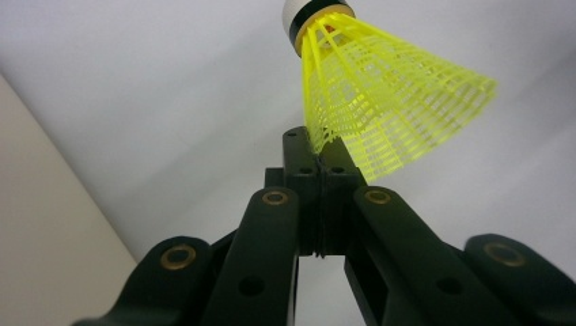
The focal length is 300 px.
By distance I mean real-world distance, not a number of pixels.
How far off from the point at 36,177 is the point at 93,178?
0.030 metres

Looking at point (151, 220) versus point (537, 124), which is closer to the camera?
point (151, 220)

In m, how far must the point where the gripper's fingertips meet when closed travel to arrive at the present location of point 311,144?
0.008

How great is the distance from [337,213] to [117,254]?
0.503 ft

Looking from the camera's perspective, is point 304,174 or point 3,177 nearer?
point 304,174

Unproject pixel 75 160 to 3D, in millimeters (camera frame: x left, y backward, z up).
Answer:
(134, -184, 1)

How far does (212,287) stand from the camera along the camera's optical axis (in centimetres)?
6.1

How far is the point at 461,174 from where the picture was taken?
0.653ft

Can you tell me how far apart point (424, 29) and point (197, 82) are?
16.1 centimetres

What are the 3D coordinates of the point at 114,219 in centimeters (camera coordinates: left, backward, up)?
(10.8, -18.3, -3.5)

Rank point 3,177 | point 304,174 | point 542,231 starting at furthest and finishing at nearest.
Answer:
point 542,231 > point 3,177 > point 304,174

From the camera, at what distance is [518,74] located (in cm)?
20.7

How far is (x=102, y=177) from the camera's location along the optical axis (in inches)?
7.27

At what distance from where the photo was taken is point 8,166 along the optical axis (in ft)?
0.568

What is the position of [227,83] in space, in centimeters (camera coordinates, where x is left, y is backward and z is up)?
(4.0, -19.4, 5.3)

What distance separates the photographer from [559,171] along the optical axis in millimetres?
203

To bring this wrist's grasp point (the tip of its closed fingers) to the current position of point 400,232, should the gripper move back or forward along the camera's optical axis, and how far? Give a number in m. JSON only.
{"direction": "back", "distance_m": 0.043}

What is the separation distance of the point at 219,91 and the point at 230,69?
0.054 feet

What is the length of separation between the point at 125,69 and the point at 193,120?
55 mm

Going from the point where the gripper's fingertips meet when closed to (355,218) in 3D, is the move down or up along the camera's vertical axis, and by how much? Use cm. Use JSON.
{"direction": "down", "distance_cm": 1.9}

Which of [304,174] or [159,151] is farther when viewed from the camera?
[159,151]

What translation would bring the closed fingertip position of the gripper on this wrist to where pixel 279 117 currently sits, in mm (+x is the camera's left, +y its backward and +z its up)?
(11, -87, 26)

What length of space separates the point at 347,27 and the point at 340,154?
0.130 feet

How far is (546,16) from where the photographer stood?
0.211m

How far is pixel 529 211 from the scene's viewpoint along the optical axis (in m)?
0.200

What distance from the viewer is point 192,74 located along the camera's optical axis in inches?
7.60

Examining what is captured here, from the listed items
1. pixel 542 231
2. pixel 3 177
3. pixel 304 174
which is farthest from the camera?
pixel 542 231
